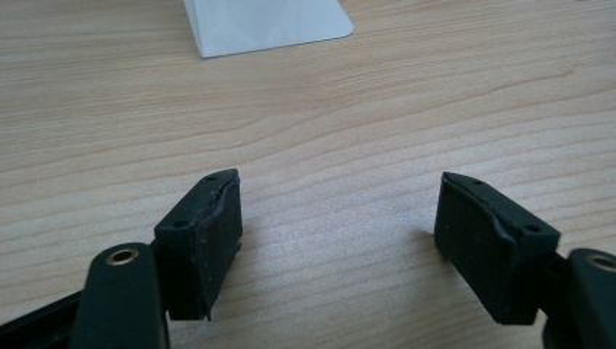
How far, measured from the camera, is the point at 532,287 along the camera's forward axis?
6.5 cm

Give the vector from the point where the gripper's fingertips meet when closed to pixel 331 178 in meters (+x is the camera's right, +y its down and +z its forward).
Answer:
(-0.001, -0.006, 0.006)

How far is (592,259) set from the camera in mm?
60

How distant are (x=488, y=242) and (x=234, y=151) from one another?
3.64 inches

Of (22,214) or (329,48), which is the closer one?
(22,214)

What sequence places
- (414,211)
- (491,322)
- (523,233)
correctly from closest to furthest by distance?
(523,233) → (491,322) → (414,211)

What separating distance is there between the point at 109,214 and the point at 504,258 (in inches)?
4.71

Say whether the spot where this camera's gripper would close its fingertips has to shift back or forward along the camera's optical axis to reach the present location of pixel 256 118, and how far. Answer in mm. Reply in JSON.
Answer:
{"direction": "forward", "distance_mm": 23}

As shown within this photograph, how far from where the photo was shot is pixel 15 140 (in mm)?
129

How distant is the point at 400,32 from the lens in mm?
175

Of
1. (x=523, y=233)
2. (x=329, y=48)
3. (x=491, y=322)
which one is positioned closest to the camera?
(x=523, y=233)

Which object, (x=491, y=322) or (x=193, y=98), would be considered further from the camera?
(x=193, y=98)

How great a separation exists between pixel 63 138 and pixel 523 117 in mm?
197

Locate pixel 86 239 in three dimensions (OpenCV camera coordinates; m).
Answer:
(-0.074, 0.021, 0.105)

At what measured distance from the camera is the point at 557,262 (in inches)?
2.47

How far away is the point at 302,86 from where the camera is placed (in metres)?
0.149

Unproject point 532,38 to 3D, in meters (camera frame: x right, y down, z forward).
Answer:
(0.123, -0.075, 0.172)

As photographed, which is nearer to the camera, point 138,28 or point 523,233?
point 523,233

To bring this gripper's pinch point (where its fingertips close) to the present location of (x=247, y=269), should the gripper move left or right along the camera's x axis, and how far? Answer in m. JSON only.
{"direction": "left", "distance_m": 0.029}

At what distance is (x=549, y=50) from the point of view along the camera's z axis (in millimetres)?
167

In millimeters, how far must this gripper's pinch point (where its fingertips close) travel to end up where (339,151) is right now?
21

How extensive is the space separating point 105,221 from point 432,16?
196 millimetres

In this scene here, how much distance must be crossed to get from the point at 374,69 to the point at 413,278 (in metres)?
0.103

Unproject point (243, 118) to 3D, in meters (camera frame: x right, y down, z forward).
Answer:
(-0.028, -0.024, 0.137)

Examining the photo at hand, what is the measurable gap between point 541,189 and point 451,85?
0.202 ft

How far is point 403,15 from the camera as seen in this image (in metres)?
0.185

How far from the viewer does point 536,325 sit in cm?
7.9
